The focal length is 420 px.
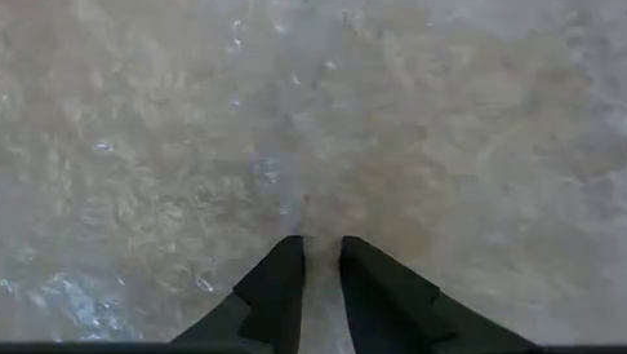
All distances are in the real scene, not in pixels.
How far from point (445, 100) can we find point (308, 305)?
0.069 m

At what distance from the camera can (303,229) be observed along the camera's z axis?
114 millimetres

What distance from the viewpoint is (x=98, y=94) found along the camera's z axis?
0.368ft

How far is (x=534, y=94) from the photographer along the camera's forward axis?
125mm

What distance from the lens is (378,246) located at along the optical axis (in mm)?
116

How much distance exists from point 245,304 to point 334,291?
49mm

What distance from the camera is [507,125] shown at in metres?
0.123

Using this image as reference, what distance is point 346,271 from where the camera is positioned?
0.325ft

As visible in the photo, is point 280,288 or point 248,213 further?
point 248,213

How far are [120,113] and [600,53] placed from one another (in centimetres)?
13.9

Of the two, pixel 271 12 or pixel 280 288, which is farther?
pixel 271 12

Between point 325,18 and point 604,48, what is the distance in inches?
3.24

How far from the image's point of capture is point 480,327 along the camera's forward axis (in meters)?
0.063

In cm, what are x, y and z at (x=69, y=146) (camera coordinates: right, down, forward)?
(-6.7, -0.8, 11.0)

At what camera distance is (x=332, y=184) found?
4.57 inches

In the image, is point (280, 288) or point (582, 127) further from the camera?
point (582, 127)

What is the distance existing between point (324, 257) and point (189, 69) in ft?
0.211

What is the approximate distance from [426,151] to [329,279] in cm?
4.5

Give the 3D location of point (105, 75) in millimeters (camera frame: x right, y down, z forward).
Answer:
(-58, -28, 113)

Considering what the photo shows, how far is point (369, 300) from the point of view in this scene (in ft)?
0.268

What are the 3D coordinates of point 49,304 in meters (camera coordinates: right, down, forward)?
(-0.071, 0.034, 0.106)
